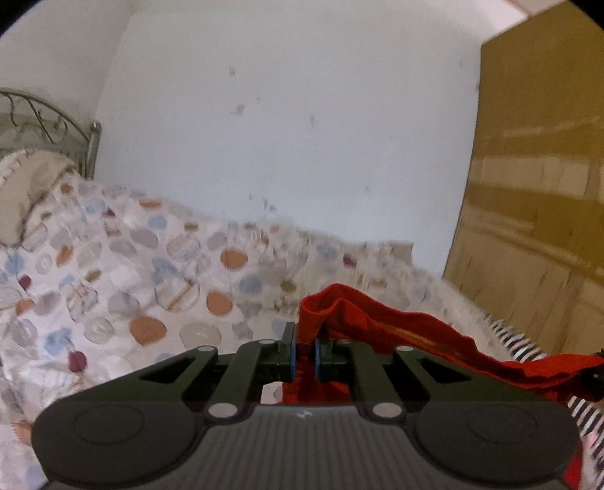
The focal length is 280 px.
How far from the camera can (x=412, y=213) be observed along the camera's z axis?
1.43 metres

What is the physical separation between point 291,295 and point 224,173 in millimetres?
1010

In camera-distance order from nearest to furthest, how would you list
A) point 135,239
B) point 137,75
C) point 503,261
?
1. point 135,239
2. point 503,261
3. point 137,75

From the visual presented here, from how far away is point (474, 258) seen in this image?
1.25 meters

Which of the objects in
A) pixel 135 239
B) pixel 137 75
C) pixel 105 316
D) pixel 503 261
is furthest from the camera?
pixel 137 75

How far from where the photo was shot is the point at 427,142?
1328 millimetres

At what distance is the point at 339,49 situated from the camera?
117.7 cm

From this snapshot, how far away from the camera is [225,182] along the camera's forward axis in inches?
53.32

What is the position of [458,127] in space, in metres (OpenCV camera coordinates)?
(0.876, -0.764, 1.300)

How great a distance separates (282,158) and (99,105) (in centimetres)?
123.5

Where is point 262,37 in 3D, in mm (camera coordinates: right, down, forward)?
(-235, -1207, 1139)

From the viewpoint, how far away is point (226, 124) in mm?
1273

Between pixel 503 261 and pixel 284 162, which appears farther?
pixel 284 162

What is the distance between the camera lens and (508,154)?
102.4 centimetres

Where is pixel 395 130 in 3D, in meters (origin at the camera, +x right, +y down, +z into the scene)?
(0.474, -0.687, 1.312)

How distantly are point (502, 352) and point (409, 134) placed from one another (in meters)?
1.20

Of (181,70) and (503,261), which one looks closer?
(503,261)

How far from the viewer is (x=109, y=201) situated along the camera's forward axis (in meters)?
0.57

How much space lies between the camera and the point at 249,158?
1328mm

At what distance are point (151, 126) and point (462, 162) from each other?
5.767 feet

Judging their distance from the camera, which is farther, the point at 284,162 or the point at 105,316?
the point at 284,162

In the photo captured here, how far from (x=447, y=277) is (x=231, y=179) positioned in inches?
51.44

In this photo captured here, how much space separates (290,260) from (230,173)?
3.038 feet
